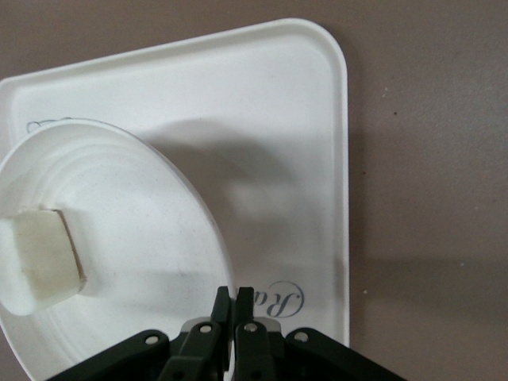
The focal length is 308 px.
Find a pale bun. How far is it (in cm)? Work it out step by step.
Location: (39, 258)
Edge pixels: (18, 214), (47, 307)
Size in pixels = sqrt((47 - 18)**2 + (307 - 214)**2) = 97 px
True size ~ 5.7 cm
Distance = focal length * true size / size in pixels = 308 * 5.7 / 97 = 18.1 cm
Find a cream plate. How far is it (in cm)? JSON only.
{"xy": [144, 222], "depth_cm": 17.8}
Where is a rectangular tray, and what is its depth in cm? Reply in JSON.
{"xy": [278, 103], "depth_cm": 18.3}
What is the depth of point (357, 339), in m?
0.190
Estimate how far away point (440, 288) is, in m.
0.169
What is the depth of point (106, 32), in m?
0.225
